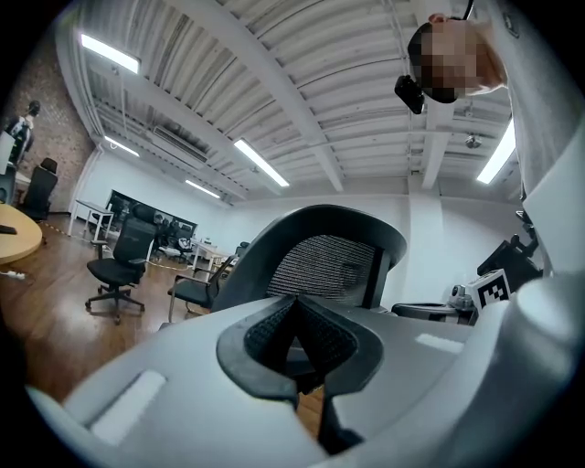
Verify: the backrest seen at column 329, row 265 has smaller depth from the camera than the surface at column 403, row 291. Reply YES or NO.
YES
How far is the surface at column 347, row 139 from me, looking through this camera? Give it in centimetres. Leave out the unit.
153.4
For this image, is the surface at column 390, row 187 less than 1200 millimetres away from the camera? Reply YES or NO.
NO
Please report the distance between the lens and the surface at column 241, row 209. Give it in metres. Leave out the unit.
4.666
